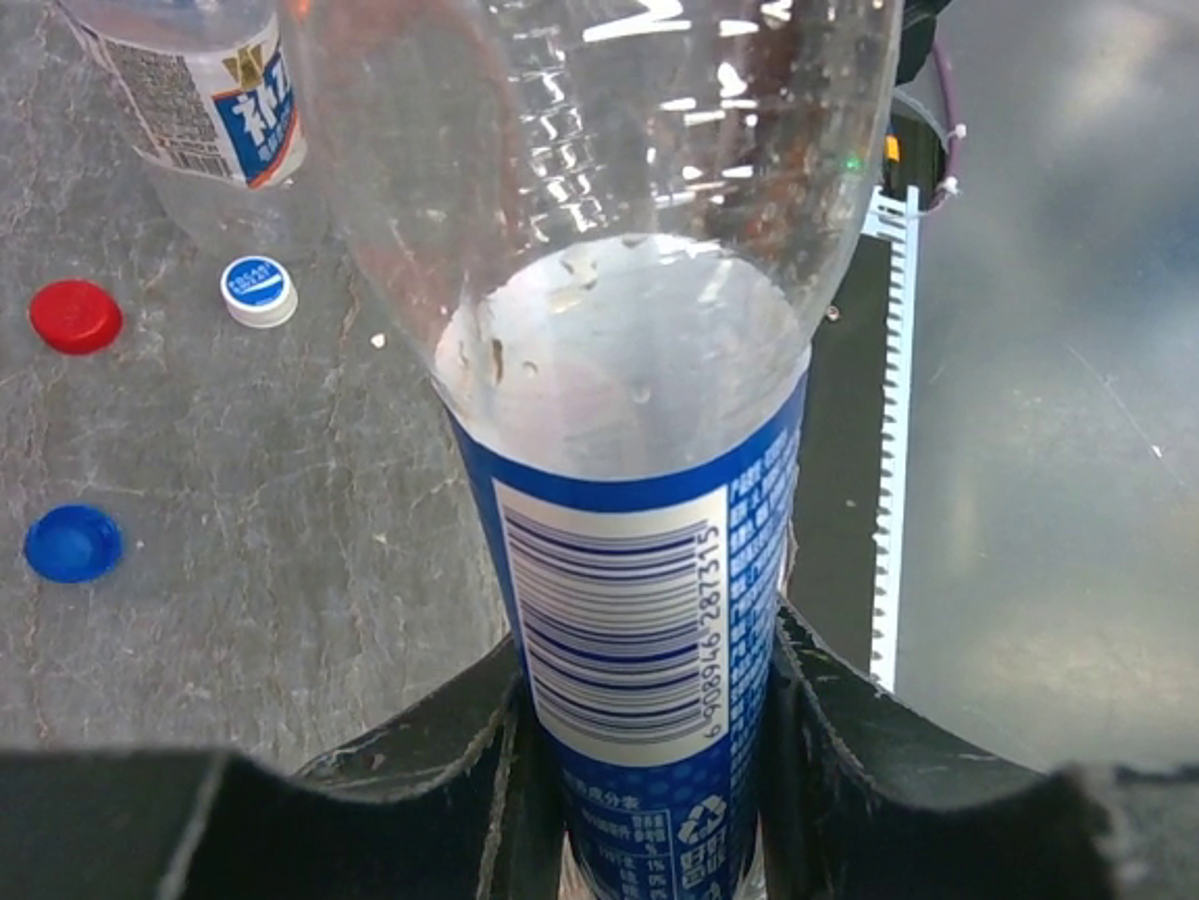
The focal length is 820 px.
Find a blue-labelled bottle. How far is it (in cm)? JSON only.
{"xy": [625, 605], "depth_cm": 7.9}
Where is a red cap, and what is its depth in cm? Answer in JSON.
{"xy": [75, 317], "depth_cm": 34.8}
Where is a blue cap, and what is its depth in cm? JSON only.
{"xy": [71, 542], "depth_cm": 32.3}
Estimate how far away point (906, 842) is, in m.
0.051
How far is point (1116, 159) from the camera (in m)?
0.560
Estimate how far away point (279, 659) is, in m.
0.340
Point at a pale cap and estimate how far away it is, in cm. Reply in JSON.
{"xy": [259, 288], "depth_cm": 37.0}
